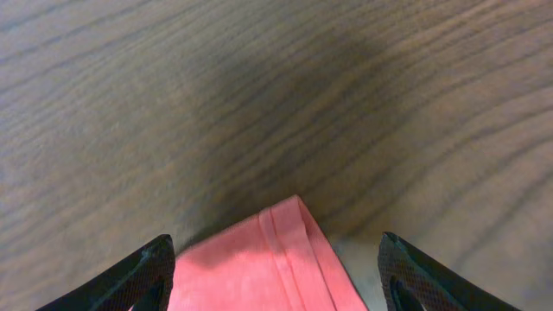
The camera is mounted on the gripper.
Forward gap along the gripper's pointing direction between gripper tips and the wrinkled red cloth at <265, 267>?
Around 0.023 m
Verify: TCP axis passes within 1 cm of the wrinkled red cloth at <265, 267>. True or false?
False
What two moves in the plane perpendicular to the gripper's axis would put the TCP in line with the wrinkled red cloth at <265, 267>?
Left by 0.004 m, then down by 0.029 m
